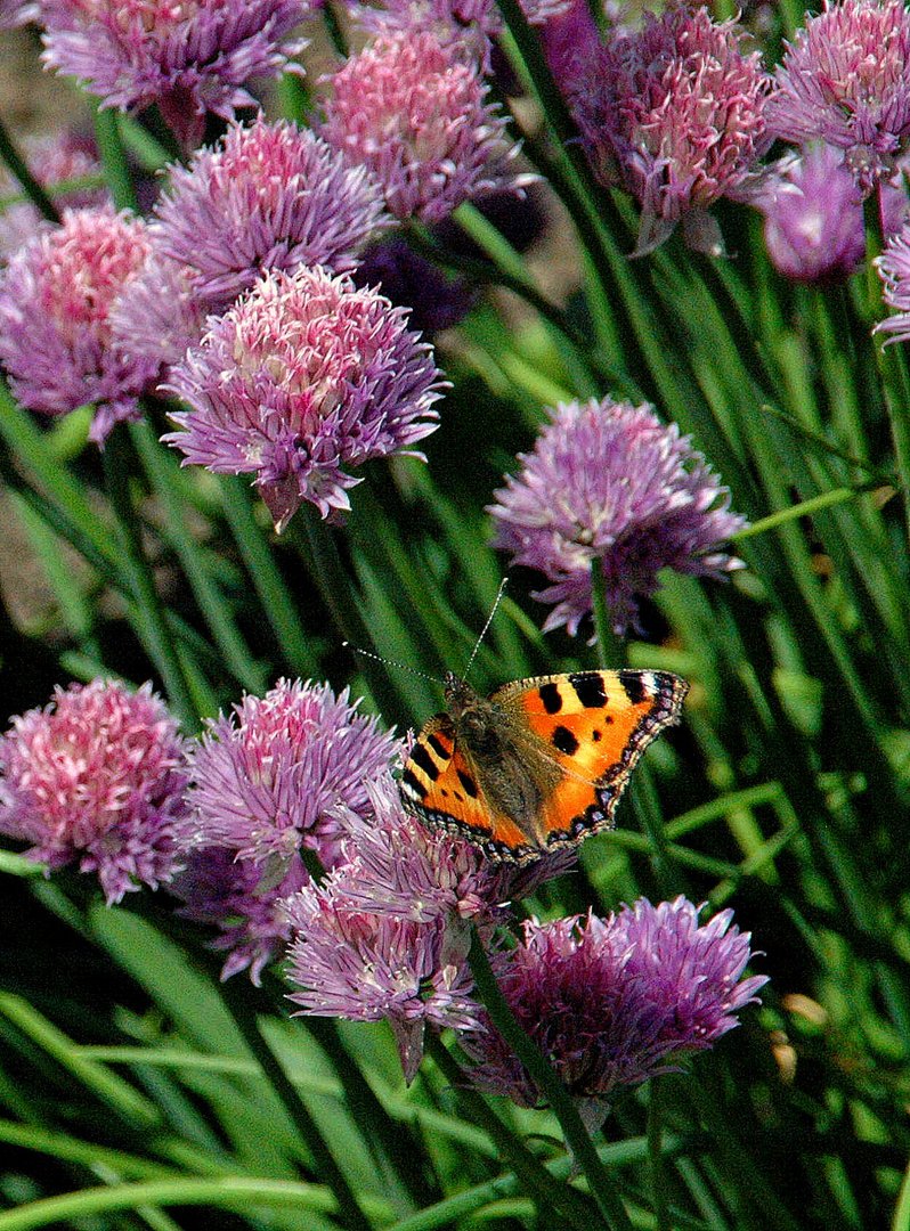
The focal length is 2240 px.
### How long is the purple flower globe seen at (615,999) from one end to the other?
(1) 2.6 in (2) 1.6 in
2

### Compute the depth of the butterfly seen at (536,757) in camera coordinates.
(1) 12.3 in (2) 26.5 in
1

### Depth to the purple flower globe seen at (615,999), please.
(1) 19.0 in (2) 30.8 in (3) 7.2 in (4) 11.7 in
4

